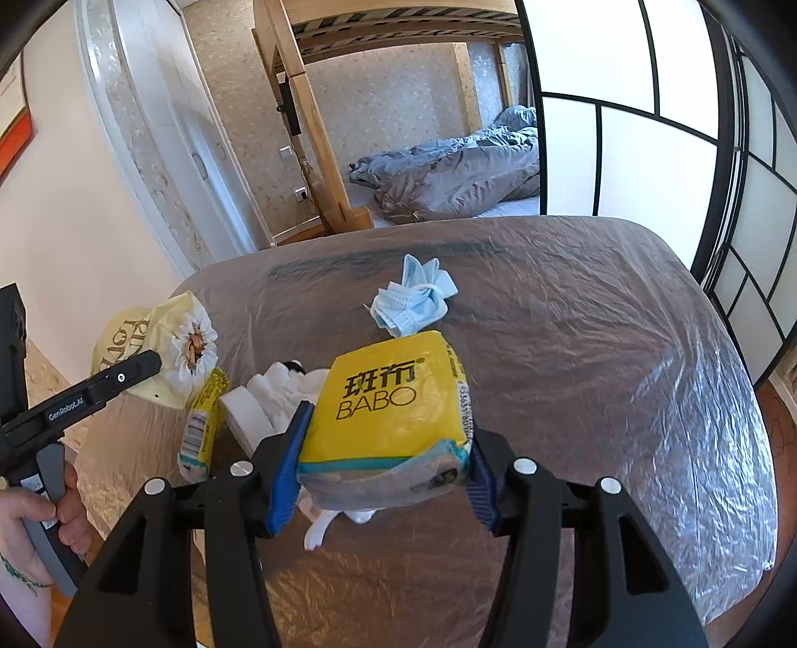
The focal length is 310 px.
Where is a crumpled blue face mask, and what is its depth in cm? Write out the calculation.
Position in the image: (414, 299)
Endpoints: (393, 281), (442, 318)
Apparent size = sqrt((442 - 393)**2 + (318 - 281)**2) = 61 px
Real size ~ 4.5 cm
Depth = focal length * real size / apparent size = 310 * 4.5 / 61 = 22.9 cm
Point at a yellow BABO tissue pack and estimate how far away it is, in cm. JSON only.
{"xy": [389, 404], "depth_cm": 9.9}
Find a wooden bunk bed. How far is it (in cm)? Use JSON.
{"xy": [326, 143], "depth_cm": 95.8}
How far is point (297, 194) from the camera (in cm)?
234.4
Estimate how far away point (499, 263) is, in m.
0.27
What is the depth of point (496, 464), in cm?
7.7
